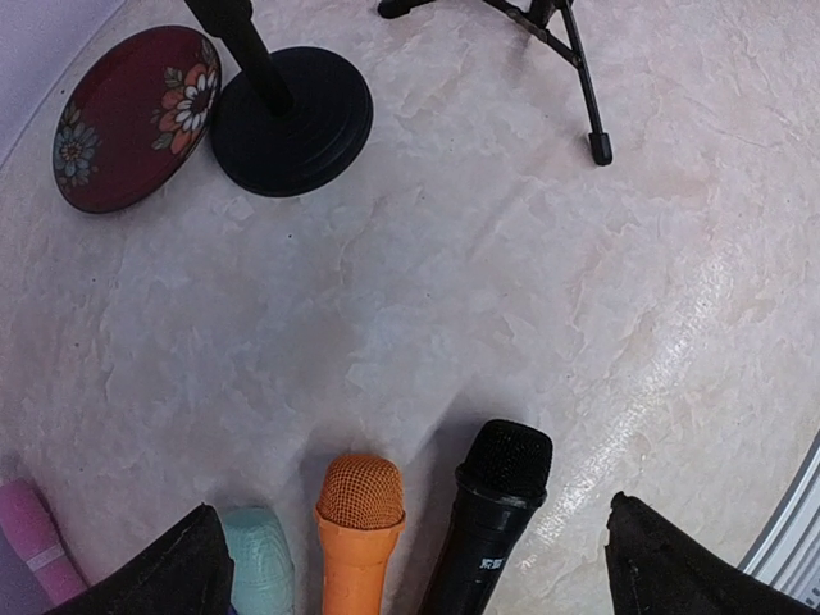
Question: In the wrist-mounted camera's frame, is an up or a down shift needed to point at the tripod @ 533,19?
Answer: up

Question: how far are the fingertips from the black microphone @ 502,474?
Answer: about 12.6 cm

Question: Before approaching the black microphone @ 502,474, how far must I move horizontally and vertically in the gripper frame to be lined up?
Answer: right by 4.4 cm; down by 7.7 cm

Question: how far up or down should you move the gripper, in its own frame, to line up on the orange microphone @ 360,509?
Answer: down by 9.5 cm

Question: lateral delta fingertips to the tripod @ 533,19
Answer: right by 8.1 cm

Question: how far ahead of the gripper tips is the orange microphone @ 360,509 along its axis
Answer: about 8.3 cm

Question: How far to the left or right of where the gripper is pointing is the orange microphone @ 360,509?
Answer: left by 2.6 cm

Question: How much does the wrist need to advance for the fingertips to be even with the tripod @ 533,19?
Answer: about 24.6 cm

